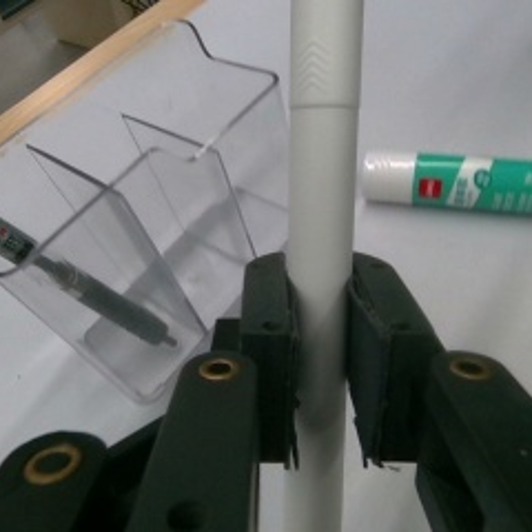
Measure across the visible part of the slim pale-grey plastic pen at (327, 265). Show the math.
Physical size ≈ 1.2 cm
Opposite edges: (286, 265), (351, 266)
Apparent size = √((351 − 286)² + (266 − 265)²) = 65 px
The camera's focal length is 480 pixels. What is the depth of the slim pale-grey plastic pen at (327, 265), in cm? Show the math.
Depth = focal length × physical size / apparent size = 480 × 1.2 / 65 = 8.9 cm
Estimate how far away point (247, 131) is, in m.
0.187
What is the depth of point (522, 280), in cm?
21.2
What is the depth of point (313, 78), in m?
0.080
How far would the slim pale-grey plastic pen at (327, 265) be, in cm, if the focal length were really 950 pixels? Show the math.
Depth = focal length × physical size / apparent size = 950 × 1.2 / 65 = 17.5 cm
